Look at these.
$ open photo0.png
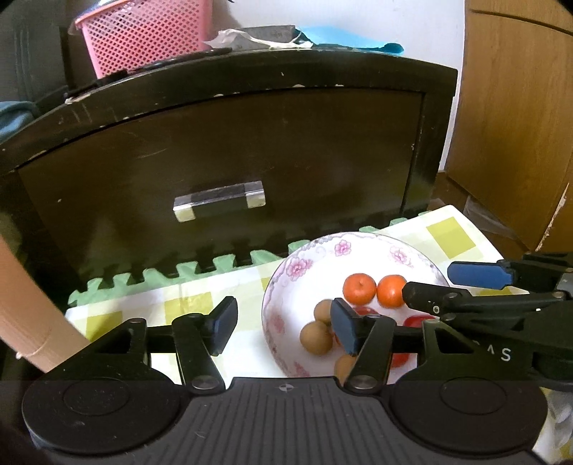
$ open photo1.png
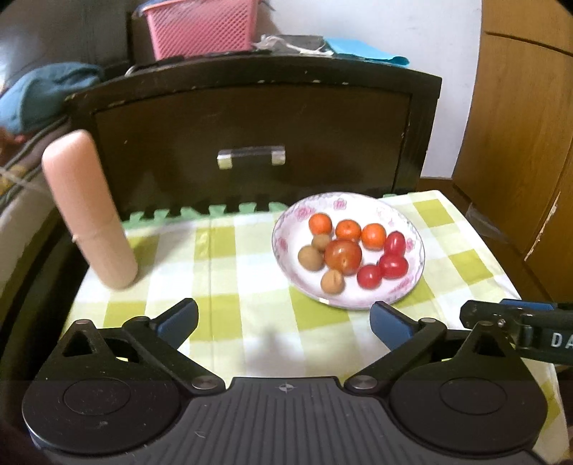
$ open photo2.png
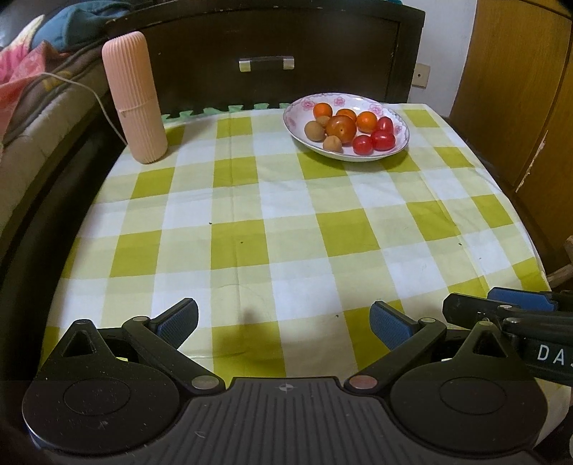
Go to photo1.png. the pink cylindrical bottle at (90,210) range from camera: 0.209 meters
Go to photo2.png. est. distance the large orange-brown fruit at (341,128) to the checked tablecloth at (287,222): 0.155 meters
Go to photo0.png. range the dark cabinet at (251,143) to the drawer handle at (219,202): 0.063 meters
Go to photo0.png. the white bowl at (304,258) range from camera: 0.275 meters
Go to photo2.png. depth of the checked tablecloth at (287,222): 0.281 meters
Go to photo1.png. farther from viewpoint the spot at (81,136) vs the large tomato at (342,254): the large tomato at (342,254)
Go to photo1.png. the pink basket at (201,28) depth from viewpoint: 0.388 meters
